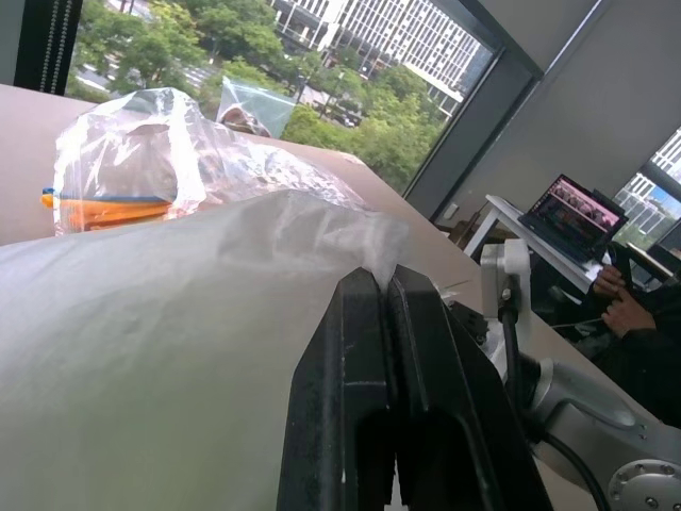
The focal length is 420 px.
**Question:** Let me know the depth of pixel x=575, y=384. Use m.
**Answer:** 0.259 meters

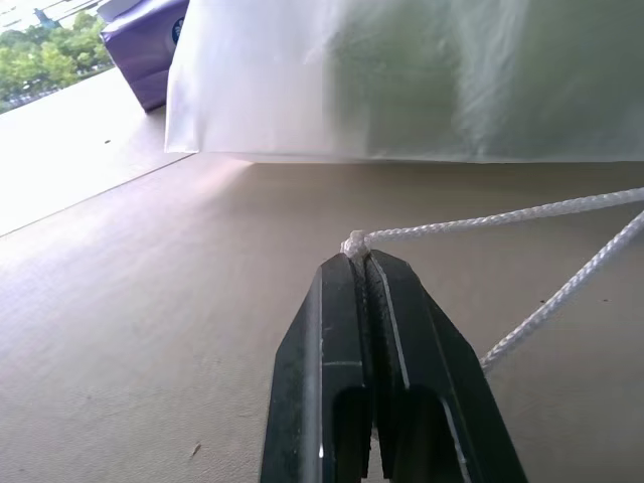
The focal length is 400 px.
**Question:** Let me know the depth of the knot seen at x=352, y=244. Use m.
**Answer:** 0.098 meters

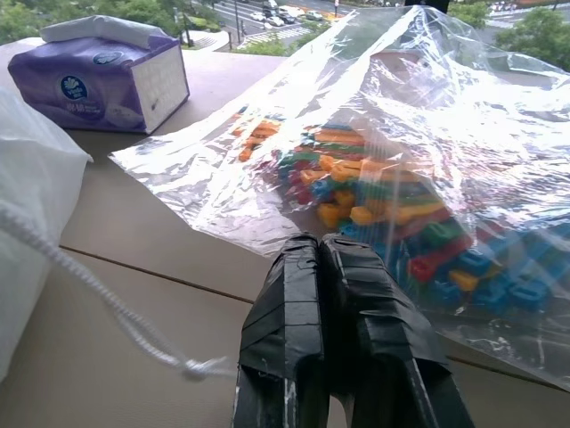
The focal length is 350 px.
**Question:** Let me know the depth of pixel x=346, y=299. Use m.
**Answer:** 0.065 meters

